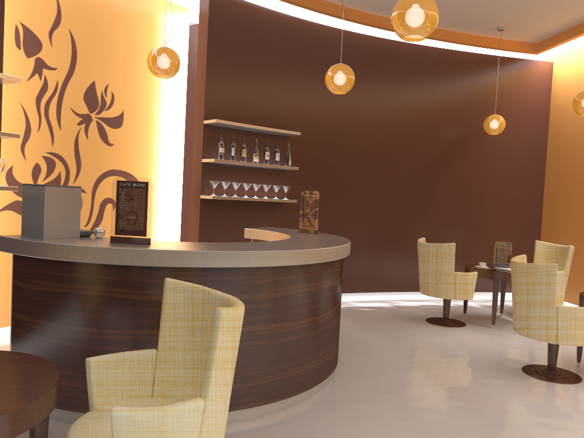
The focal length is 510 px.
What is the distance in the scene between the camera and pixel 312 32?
6.77 meters

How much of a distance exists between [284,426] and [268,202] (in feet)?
12.2

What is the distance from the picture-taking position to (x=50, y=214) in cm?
318

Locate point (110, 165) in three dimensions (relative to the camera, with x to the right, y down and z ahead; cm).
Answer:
(-209, -61, 583)

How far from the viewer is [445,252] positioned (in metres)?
5.84

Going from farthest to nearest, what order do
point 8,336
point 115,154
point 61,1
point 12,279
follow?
point 115,154
point 61,1
point 8,336
point 12,279

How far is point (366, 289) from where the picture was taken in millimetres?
7434

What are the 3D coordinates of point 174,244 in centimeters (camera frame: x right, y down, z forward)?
(-75, 16, 325)

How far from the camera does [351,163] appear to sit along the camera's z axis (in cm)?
720

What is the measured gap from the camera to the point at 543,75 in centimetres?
801

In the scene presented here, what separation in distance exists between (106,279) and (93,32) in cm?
369

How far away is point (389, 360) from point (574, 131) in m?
5.10

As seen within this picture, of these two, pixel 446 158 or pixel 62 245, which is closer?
pixel 62 245

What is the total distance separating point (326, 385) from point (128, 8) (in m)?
4.73

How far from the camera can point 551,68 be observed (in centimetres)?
803

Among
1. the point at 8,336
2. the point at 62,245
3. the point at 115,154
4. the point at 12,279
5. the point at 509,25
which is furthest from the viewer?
the point at 509,25

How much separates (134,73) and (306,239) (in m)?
3.27

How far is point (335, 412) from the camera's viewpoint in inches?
135

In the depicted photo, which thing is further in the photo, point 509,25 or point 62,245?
point 509,25

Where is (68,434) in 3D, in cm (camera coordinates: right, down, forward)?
(-88, 85, 199)

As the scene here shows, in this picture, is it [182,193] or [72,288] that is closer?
[72,288]

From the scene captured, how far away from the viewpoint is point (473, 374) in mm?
4359

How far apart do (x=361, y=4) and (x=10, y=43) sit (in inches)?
164
